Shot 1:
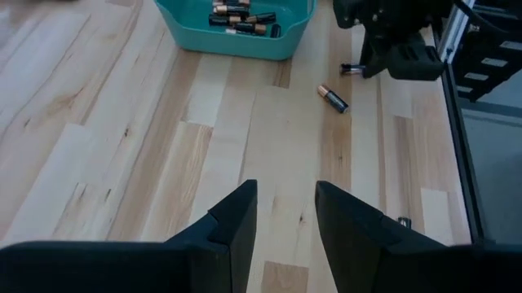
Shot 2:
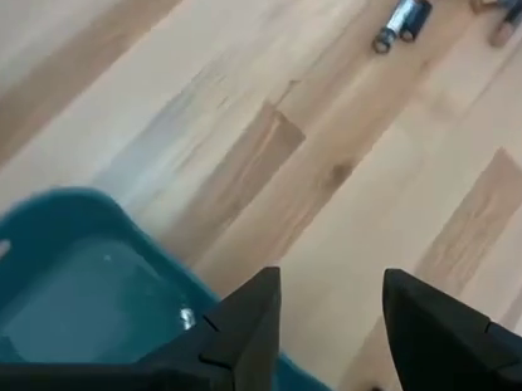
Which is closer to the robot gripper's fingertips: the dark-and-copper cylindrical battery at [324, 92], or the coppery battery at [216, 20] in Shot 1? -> dark-and-copper cylindrical battery
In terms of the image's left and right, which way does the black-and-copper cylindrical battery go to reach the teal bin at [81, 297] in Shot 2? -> left
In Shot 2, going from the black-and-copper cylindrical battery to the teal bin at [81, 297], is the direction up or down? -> down
